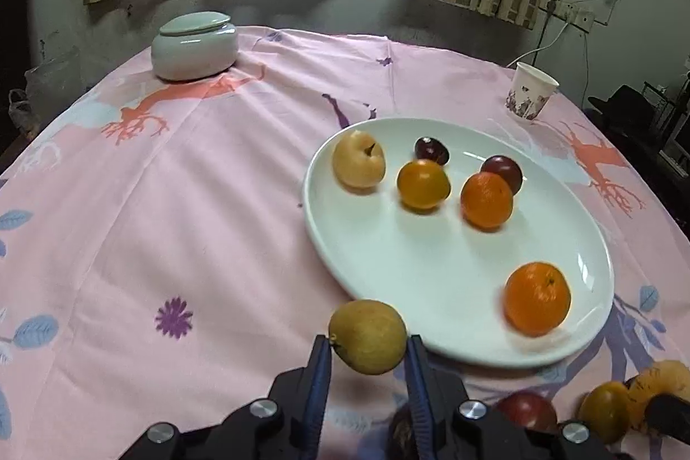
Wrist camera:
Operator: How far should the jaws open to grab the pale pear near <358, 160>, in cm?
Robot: About 4.2 cm.
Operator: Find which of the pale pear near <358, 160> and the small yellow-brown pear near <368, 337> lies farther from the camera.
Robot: The pale pear.
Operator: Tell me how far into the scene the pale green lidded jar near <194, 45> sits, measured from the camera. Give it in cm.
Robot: About 35.9 cm.
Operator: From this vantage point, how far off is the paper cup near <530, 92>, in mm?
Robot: About 421 mm.
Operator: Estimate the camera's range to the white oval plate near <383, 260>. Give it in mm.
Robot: About 230 mm.
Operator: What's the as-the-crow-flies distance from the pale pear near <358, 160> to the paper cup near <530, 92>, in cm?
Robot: About 34.4 cm.
